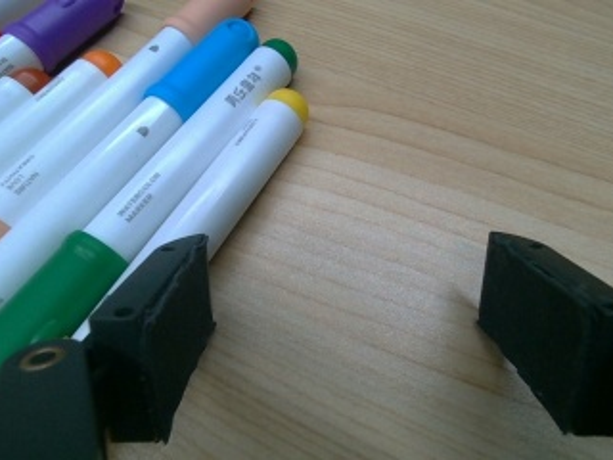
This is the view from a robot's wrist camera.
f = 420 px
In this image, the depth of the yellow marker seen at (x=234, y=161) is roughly 113 mm.
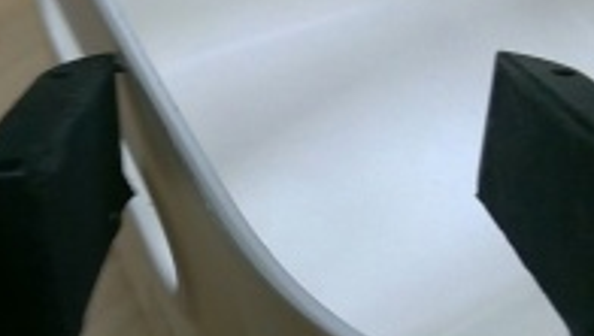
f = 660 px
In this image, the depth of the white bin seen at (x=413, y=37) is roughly 287 mm.
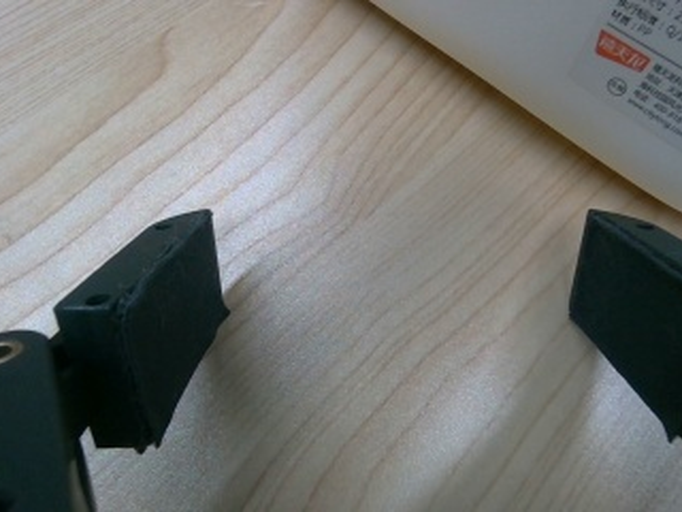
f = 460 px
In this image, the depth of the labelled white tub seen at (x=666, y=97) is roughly 82 mm.
